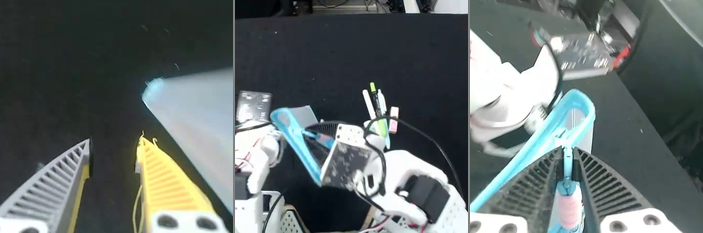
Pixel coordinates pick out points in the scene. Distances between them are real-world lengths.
The segment joining the point at (204,26) and the point at (44,198) has a length of 28.7 centimeters.
The segment joining the point at (83,56) and the point at (38,32) has a length of 7.3 centimeters.
The segment joining the point at (90,15) and the point at (35,146) has a length of 18.5 centimeters.
